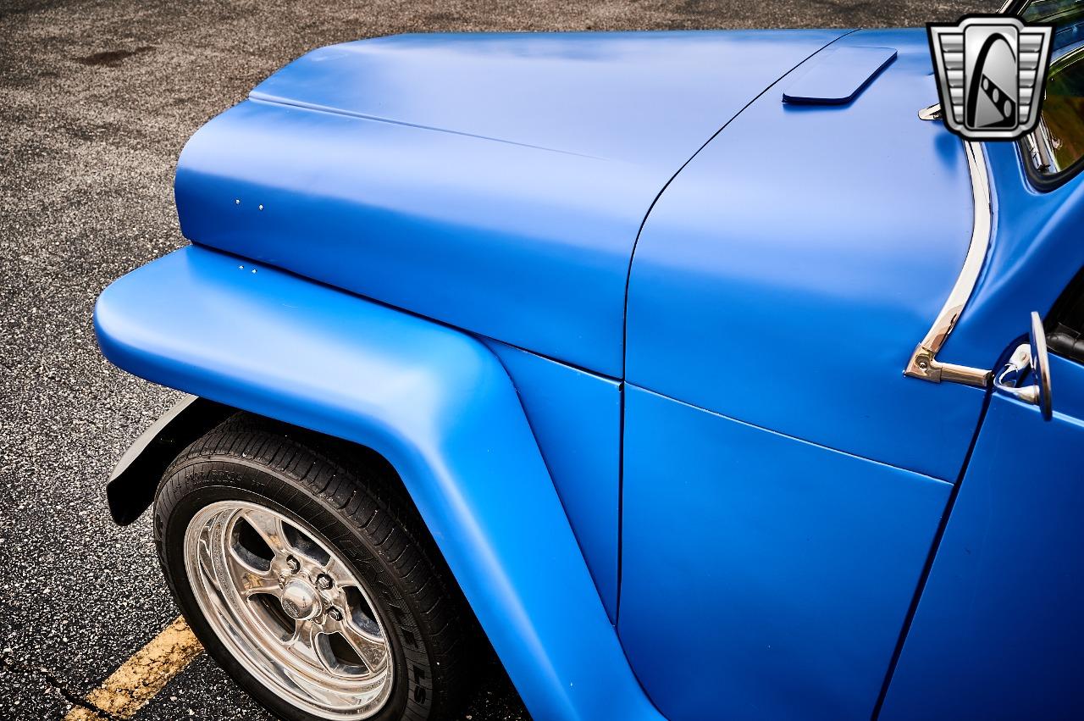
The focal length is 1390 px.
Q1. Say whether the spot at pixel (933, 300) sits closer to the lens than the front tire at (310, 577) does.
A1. Yes

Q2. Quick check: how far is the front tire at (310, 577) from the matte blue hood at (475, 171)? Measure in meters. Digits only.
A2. 0.83

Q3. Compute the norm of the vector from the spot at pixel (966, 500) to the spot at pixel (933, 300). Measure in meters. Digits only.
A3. 0.27

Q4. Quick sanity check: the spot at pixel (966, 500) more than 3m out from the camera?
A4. No

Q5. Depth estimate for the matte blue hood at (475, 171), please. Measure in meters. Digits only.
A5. 2.20

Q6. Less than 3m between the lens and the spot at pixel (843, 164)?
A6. Yes

